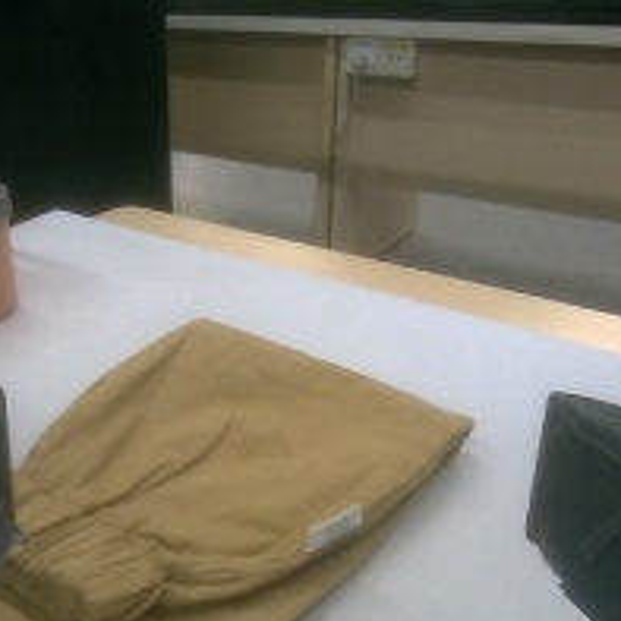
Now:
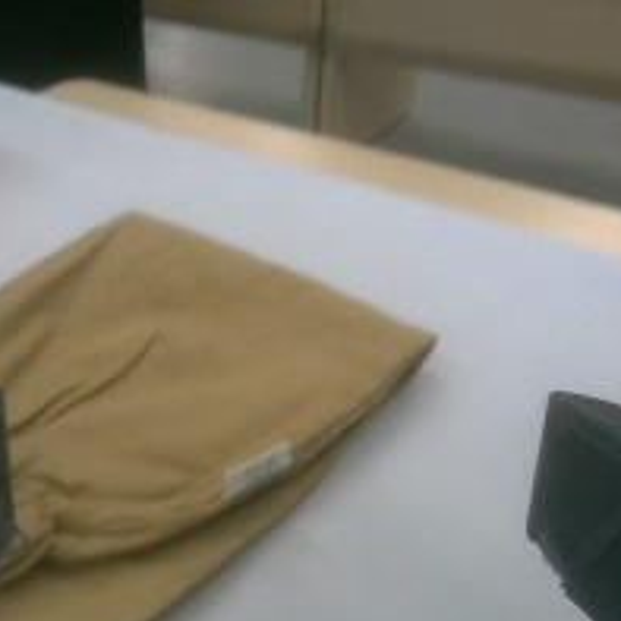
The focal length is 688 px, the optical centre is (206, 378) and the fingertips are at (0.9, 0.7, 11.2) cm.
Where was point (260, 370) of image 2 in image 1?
[324, 449]
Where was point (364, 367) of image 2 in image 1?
[414, 445]
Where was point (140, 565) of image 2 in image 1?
[237, 610]
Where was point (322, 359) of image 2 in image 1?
[377, 440]
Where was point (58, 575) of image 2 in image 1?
[168, 618]
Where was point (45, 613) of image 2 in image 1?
out of view
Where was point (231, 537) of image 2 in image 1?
[313, 587]
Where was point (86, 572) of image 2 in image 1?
[192, 615]
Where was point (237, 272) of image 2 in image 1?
[296, 368]
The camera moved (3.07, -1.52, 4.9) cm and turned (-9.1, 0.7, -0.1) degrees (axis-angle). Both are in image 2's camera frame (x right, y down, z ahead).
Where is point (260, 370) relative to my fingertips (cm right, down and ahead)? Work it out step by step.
Match in image 1: (324, 449)
Lens distortion: small
With the camera's turn undone = (324, 449) rotated by (9.1, -0.7, 0.1) degrees = (315, 340)
Disparity in x = 315 - 260 = 55 px
Pixels from centre = 315 - 206 = 109 px
Depth = (focal length × move right - pixels from centre × move ahead) / disparity = (688 × 3.07 - 109 × 4.9) / 55 = (2112.16 - 534.1) / 55 = 1578.06 / 55 = 28.7 cm
Right of the camera = (x - centre x) × depth / focal length = (260 - 206) × 28.7 / 688 = 2.3 cm
Down from the camera = (y - centre y) × depth / focal length = (370 - 378) × 28.7 / 688 = -0.3 cm
From the fingertips = (right, down, depth) - fingertips = (2.3, -0.3, 28.7) - (0.9, 0.7, 11.2) = (1.4, -1.0, 17.5) cm
Is that point where the fingertips would close? no
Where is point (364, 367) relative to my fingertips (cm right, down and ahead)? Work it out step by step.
Match in image 1: (414, 445)
Lens distortion: small
With the camera's turn undone = (414, 445) rotated by (9.1, -0.7, 0.1) degrees = (404, 336)
Disparity in x = 404 - 364 = 40 px
Pixels from centre = 404 - 206 = 198 px
Depth = (focal length × move right - pixels from centre × move ahead) / disparity = (688 × 3.07 - 198 × 4.9) / 40 = (2112.16 - 970.2) / 40 = 1141.96 / 40 = 28.5 cm
Right of the camera = (x - centre x) × depth / focal length = (364 - 206) × 28.5 / 688 = 6.5 cm
Down from the camera = (y - centre y) × depth / focal length = (367 - 378) × 28.5 / 688 = -0.5 cm
From the fingertips = (right, down, depth) - fingertips = (6.5, -0.5, 28.5) - (0.9, 0.7, 11.2) = (5.6, -1.2, 17.3) cm
Is that point where the fingertips would close? no
